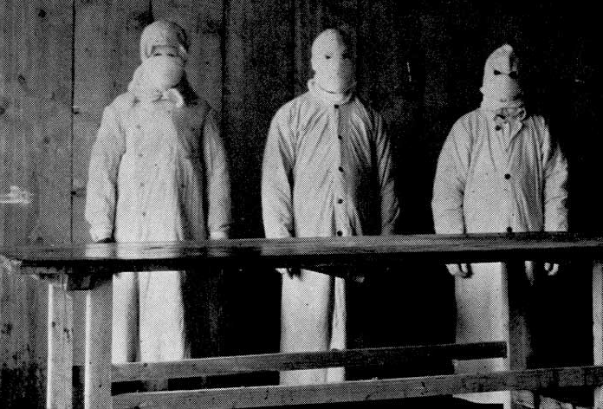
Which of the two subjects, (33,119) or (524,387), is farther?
(33,119)

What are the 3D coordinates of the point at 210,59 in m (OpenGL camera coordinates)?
(-0.51, 0.81, -5.85)

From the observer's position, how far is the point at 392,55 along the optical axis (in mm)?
6171

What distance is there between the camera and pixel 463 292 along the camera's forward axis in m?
5.61

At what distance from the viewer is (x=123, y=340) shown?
5.21 meters

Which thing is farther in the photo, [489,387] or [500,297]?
[500,297]

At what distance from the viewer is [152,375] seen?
4176mm

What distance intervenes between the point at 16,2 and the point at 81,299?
159cm

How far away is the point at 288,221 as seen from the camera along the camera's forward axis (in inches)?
214

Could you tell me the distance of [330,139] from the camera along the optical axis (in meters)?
5.46

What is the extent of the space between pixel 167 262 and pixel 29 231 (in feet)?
7.15

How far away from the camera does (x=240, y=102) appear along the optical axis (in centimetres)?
590

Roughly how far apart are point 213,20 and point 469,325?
2190 millimetres

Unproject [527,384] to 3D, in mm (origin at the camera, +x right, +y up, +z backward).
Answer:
(914, -728, -4200)

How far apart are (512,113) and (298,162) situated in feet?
3.92

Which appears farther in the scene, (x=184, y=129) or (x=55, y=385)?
(x=184, y=129)

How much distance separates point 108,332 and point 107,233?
163 centimetres

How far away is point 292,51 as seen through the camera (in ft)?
19.6

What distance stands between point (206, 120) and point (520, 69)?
5.69ft

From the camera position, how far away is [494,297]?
5462mm

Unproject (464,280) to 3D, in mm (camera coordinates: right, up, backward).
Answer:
(882, -410, -5609)
